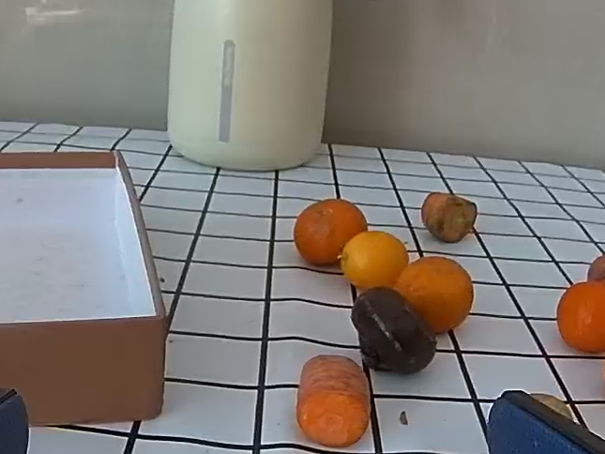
Suppose a radar at the camera lens pinged once. Would the echo off the carrot stub arrive before the echo off the cream thermos jug?
yes
If the cream thermos jug were perfectly sharp in this shot, would any blur on the carrot stub come from it being in front of the focus or behind the focus?
in front of the focus
Sorting the cream thermos jug and the carrot stub by pixel row counted from the top, smallest first, which ends up first in the list: the cream thermos jug or the carrot stub?
the cream thermos jug
